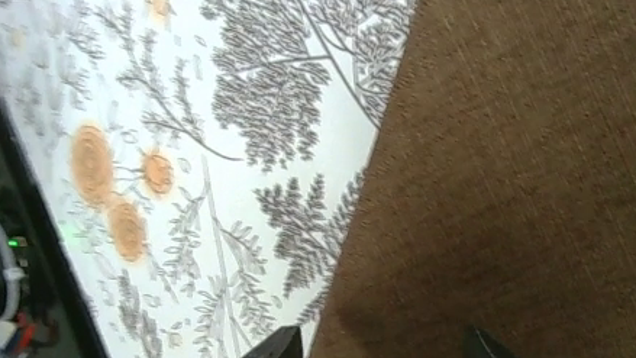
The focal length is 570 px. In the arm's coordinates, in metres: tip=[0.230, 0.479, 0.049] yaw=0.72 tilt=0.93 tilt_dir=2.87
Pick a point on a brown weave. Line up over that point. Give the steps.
Brown weave: pixel (609, 171)
Going straight down, the gripper lands at: (418, 325)
Offset right in the image ≈ 0.049 m
Offset up in the image ≈ 0.042 m
Image right, in the arm's axes = (cos(yaw), sin(yaw)) = (cos(0.72), sin(0.72)) = (0.752, 0.659)
Image up, in the arm's axes = (-sin(yaw), cos(yaw)) = (-0.659, 0.752)
Move = offset right × image right + offset up × image up = 0.049 × (0.752, 0.659) + 0.042 × (-0.659, 0.752) = (0.009, 0.064) m
Goal = tip + move = (0.230, 0.479) + (0.009, 0.064) = (0.239, 0.543) m
Length of the move = √(0.009² + 0.064²) = 0.065 m
Lined up to begin with (within 0.02 m)? 0.065 ≥ 0.02, so no
